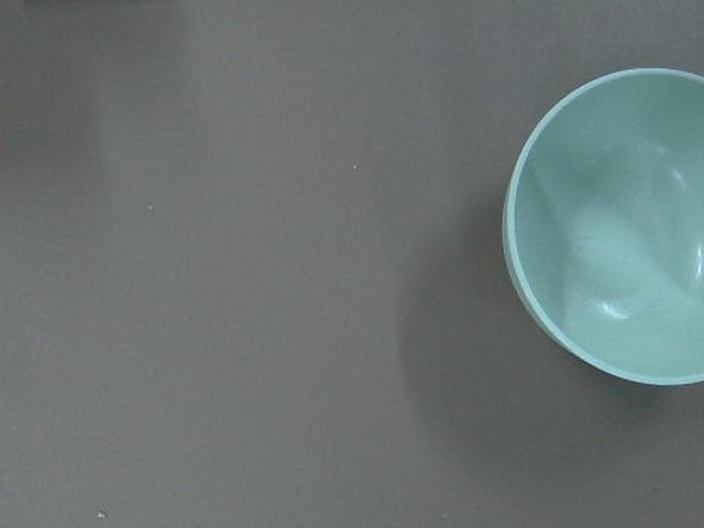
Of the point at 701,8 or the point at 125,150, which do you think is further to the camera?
the point at 701,8

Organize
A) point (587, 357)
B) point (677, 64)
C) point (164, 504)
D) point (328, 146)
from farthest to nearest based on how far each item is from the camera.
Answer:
point (677, 64) → point (328, 146) → point (164, 504) → point (587, 357)

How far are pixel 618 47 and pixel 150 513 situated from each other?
0.324 m

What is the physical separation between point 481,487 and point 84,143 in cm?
24.9

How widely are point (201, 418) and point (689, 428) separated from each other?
0.779ft

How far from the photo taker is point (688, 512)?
340 mm

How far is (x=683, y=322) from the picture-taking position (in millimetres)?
333

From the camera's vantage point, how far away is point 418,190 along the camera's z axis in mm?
347

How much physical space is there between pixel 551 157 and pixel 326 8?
13.2cm

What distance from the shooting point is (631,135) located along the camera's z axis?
1.114 ft

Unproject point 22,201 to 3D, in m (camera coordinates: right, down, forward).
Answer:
(-0.154, -0.029, 0.327)

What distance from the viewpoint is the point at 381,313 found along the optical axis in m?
0.337

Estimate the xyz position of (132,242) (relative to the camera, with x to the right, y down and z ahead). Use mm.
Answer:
(-103, -10, 330)

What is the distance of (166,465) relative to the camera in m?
0.318

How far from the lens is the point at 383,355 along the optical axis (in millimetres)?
335

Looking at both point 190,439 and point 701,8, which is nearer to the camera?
point 190,439

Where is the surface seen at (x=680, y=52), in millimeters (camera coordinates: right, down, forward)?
(169, -109, 371)

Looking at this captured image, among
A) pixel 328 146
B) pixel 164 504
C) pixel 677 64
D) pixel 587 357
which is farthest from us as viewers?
pixel 677 64

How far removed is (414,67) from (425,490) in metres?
0.206

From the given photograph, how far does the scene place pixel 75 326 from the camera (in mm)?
322

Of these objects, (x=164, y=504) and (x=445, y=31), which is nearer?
(x=164, y=504)

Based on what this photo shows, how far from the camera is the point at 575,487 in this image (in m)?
0.336

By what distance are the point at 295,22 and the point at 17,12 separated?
132 millimetres
